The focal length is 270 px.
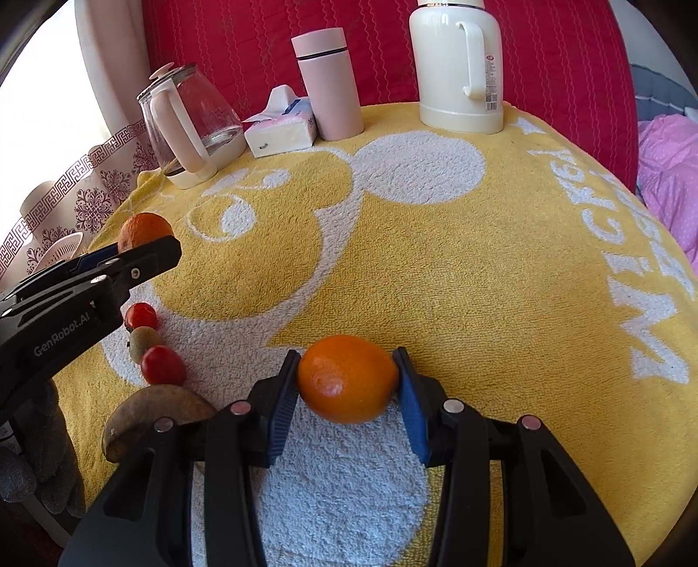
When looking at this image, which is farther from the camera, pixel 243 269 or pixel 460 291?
pixel 243 269

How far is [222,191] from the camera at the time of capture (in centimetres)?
27.3

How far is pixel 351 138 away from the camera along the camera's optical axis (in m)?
0.312

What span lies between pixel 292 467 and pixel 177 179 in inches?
16.42

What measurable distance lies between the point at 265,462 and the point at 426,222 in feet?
0.557

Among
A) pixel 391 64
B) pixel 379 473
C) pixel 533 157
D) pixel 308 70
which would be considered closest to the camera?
pixel 379 473

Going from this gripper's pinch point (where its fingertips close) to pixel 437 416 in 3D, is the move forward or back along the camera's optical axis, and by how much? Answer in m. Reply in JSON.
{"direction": "back", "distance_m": 0.055}

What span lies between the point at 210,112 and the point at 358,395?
1.396 ft

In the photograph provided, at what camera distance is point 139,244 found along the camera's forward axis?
11.3cm

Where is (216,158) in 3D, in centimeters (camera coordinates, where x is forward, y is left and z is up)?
(32.6, 19.1, 18.9)

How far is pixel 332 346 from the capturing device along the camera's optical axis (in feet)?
0.336

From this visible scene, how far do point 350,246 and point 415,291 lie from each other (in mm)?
57

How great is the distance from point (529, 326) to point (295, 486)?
13.8cm

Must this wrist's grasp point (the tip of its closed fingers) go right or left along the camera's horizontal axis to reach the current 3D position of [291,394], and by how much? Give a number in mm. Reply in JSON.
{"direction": "left", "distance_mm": 23}

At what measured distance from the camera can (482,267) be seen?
14.6cm

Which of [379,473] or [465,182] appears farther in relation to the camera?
[465,182]

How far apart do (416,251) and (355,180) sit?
10.2 centimetres

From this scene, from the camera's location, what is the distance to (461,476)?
49mm

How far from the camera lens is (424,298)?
142 mm

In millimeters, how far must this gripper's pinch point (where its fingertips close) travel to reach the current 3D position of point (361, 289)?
44

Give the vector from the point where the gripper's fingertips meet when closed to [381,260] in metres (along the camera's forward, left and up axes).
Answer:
(0.036, -0.020, 0.053)

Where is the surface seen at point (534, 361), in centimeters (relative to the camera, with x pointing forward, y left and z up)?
(10.4, -9.1, -3.6)

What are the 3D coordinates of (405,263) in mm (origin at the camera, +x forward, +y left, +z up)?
(160, -35, 14)

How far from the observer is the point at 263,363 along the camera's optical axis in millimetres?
136

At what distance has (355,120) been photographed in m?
0.305

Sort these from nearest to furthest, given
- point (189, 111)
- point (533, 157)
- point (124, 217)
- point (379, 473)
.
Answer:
point (379, 473), point (533, 157), point (189, 111), point (124, 217)

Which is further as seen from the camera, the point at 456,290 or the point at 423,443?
the point at 456,290
